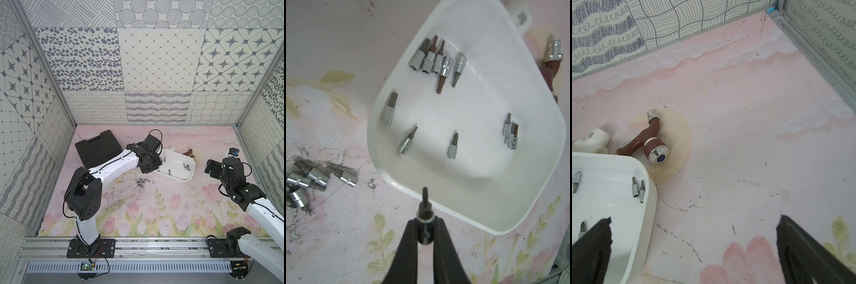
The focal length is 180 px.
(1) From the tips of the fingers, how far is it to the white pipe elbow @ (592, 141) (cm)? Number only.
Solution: 30.0
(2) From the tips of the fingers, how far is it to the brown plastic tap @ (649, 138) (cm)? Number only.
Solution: 22.9
